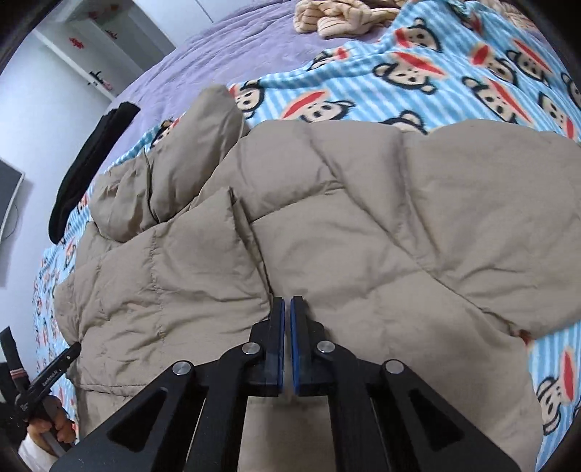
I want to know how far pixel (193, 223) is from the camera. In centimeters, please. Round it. Approximately 15 centimeters
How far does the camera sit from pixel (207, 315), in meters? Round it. Approximately 0.14 meters
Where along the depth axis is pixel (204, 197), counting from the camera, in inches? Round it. Approximately 7 inches
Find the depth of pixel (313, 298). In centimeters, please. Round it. Approximately 12 centimeters
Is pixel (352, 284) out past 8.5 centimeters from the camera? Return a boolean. True
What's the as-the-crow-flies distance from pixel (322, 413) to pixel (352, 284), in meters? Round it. Approximately 0.08 meters
